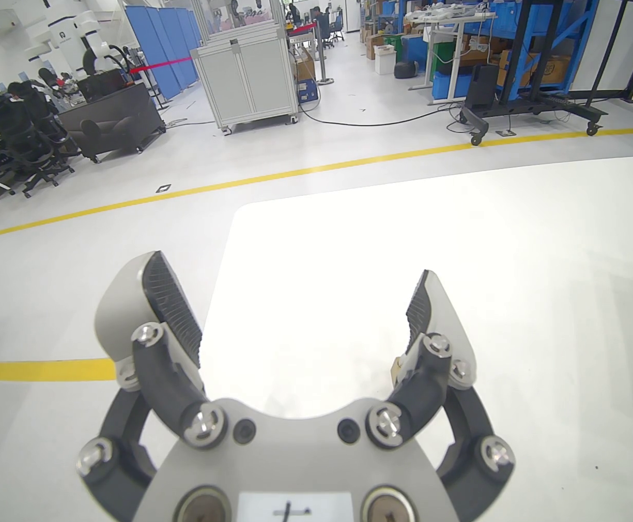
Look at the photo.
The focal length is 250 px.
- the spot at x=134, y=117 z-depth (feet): 10
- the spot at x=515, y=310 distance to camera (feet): 1
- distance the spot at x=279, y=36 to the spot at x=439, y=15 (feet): 5
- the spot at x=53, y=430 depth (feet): 3
